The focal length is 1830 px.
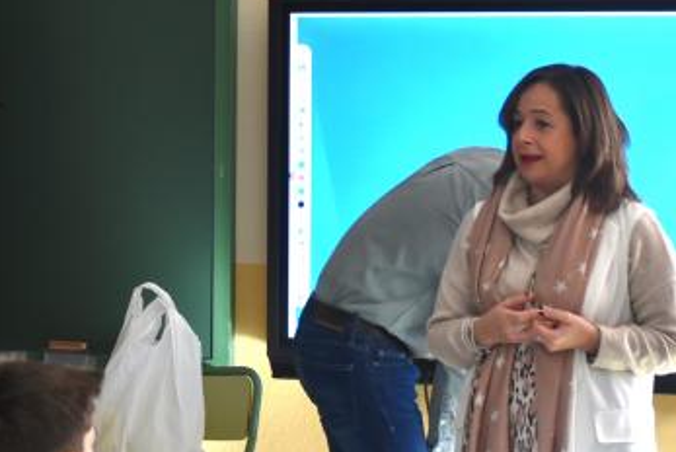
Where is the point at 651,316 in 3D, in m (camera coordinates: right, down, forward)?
(0.54, 0.15, 3.12)

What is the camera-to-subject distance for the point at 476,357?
3.19 metres

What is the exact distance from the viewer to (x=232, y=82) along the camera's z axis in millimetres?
4606

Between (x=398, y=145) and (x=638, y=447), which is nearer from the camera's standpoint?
(x=638, y=447)

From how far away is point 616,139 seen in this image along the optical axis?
3.16 metres

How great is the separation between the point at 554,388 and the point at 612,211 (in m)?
0.32

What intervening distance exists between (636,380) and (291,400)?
65.8 inches

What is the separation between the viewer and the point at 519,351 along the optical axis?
3.13 meters

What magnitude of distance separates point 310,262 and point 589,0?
93 cm

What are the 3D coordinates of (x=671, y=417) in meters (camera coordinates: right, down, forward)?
(0.80, 0.46, 4.40)

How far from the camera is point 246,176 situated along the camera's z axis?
4613 millimetres

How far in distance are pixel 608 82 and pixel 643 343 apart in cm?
147

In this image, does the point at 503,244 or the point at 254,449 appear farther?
the point at 254,449

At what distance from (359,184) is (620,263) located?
1486 millimetres

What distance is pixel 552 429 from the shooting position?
306 centimetres

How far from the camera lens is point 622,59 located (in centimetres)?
438

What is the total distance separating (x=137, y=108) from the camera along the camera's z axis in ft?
15.2

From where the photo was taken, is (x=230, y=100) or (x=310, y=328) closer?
(x=310, y=328)

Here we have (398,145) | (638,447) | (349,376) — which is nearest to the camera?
(638,447)

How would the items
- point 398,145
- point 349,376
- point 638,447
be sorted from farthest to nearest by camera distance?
point 398,145, point 349,376, point 638,447

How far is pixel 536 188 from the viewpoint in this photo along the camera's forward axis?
3204 millimetres

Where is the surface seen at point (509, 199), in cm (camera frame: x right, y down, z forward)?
(30, -5, 321)

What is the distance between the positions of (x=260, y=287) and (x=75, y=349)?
503 mm
